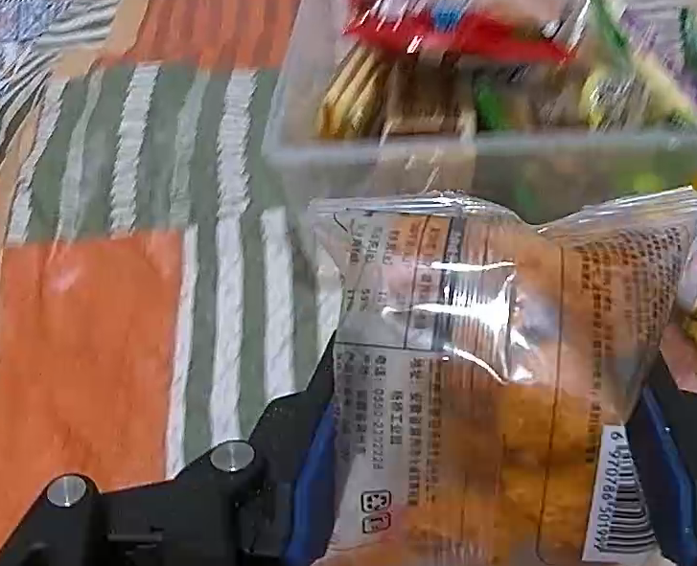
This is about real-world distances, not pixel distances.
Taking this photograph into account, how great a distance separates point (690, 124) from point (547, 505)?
0.248m

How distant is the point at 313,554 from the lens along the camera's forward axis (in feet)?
0.260

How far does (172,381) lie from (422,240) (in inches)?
7.07

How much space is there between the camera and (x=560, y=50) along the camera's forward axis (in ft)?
0.695

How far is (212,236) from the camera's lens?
29.2 cm

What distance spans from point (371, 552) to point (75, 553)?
2.16 inches

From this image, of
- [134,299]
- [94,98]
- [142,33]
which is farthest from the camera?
[142,33]

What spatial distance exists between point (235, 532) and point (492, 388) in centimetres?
4.5

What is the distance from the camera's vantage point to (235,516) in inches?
3.04

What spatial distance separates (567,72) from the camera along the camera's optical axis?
22.4 cm

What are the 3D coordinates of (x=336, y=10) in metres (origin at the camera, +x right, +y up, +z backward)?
(-0.011, 0.148, -0.301)

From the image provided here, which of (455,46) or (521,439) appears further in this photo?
(455,46)

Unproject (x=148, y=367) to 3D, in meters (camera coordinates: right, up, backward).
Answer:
(-0.090, -0.039, -0.252)

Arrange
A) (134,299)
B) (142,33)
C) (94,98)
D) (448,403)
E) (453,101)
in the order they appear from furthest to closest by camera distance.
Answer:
(142,33) > (94,98) > (134,299) > (453,101) > (448,403)

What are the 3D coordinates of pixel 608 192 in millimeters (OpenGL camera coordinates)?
(104, 36, -220)

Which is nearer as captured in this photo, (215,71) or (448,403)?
(448,403)

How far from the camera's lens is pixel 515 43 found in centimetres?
21.2

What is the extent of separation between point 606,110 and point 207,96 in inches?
8.92

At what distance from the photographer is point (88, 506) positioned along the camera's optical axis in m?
0.077

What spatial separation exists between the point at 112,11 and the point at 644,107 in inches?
18.17

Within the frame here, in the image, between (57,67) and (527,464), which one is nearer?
(527,464)

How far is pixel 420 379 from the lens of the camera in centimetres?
9.1

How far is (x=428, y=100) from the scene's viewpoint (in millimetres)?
241
